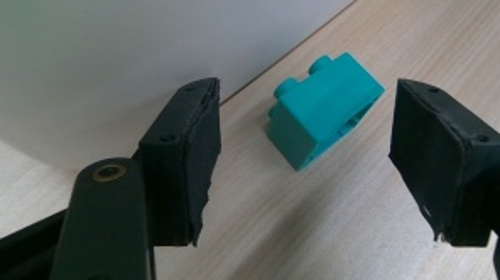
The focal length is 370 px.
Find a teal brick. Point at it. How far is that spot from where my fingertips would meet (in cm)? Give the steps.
Where the fingertips would meet: at (308, 113), depth ≈ 11.4 cm
Teal brick: at (325, 108), depth ≈ 11.6 cm
Ahead = object depth − fingertip depth = 11.6 − 11.4 = 0.2 cm
Right of the fingertips ≈ 0.6 cm
Down from the fingertips ≈ -0.1 cm
Distance = √(ahead² + right² + down²) = √(0.2² + 0.6² + (-0.1)²) = 0.6 cm
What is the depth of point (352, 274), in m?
0.12
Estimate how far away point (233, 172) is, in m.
0.13
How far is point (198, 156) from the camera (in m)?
0.08
